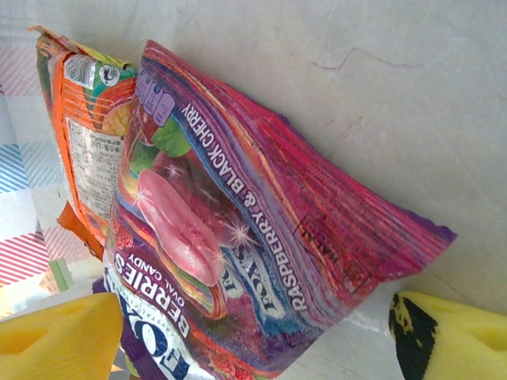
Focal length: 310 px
Input: For the hand to aim right at the packet at 245,245, up or down according to its camera? Tell me briefly.
Output: Up in the wrist-cam view.
Input: Given the gripper's current pointing direction, how far ahead of the fingertips is the packet at 245,245 in inches? Tell me briefly.
Output: 0.5in more.
Input: How much do the fingers need to go left or right to get in line with the packet at 245,245 in inches? Tell me briefly.
Output: Around 0.1in to the left.
